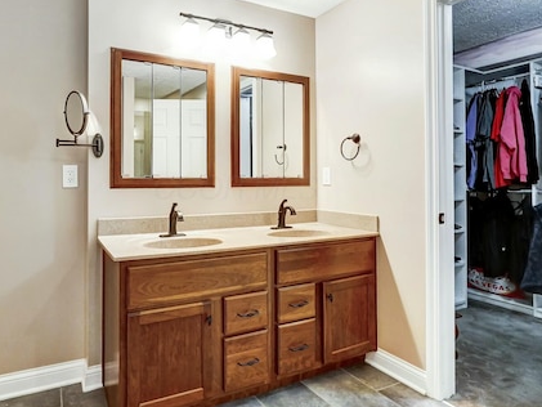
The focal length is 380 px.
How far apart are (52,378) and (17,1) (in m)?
2.04

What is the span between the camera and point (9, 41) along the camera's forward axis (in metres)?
1.85

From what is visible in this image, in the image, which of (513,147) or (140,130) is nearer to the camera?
(140,130)

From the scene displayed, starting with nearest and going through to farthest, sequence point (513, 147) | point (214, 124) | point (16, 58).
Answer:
point (16, 58), point (214, 124), point (513, 147)

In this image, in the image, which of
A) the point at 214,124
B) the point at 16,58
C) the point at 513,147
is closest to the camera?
the point at 16,58

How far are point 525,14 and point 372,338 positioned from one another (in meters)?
2.64

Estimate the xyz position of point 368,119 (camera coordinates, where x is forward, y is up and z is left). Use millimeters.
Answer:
(2391, 523, -591)

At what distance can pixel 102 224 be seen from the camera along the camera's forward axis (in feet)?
6.62

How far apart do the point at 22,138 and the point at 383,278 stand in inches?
86.0

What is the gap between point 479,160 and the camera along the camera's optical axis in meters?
3.53

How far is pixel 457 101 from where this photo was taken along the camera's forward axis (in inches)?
134

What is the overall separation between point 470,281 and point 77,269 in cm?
353

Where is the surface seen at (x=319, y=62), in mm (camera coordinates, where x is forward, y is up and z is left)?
(2751, 1020, -343)

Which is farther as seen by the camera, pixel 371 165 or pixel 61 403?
pixel 371 165

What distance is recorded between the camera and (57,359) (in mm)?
2057

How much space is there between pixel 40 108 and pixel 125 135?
465mm

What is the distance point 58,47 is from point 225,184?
125cm

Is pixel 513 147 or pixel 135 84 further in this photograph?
pixel 513 147

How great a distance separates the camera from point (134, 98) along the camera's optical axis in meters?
2.11

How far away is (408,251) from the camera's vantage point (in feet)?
7.20

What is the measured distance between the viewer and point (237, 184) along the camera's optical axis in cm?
248

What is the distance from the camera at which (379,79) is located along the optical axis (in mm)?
2308

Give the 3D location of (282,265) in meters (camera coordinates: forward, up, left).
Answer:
(1.99, -0.32, -0.05)
